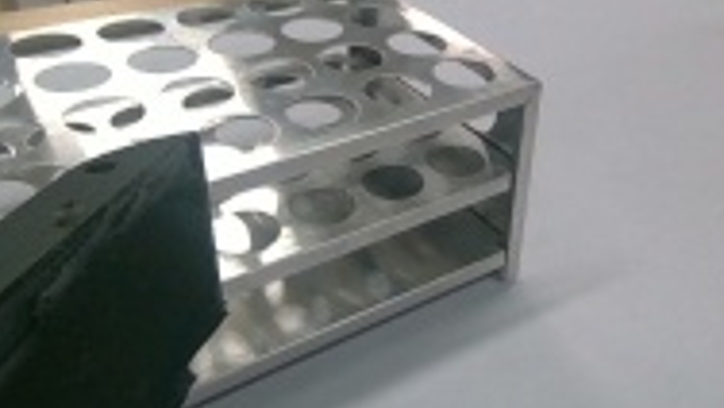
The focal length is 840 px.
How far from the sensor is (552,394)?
0.241 metres

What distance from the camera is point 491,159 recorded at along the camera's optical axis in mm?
259

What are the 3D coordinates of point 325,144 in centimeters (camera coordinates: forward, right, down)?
(21.2, -0.8, -1.5)

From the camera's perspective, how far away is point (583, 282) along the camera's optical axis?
281mm

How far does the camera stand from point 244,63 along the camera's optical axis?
24.8 centimetres

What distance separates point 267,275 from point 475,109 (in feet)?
0.231

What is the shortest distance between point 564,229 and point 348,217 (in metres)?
0.106

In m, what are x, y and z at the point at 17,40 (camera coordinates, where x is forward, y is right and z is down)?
(0.258, -0.095, -0.047)

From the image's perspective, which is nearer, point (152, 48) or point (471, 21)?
point (152, 48)

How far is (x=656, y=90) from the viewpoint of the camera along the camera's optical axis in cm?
39.8

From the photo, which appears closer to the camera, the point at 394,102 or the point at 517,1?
the point at 394,102

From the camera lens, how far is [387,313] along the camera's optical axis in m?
0.259

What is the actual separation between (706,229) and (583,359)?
0.091m

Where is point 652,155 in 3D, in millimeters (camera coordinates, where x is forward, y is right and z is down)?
(348, 126, -20)

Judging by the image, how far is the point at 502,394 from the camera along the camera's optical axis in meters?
0.242

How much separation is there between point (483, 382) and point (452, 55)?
98mm

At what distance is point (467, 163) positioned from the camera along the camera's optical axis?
10.11 inches

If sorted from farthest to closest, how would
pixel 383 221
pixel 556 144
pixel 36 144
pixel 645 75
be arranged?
1. pixel 645 75
2. pixel 556 144
3. pixel 383 221
4. pixel 36 144

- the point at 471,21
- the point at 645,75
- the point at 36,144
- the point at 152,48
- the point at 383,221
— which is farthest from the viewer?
the point at 471,21

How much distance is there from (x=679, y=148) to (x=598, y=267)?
0.329 ft

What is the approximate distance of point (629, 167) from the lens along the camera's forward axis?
34.0cm

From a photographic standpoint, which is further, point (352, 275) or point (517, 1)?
point (517, 1)
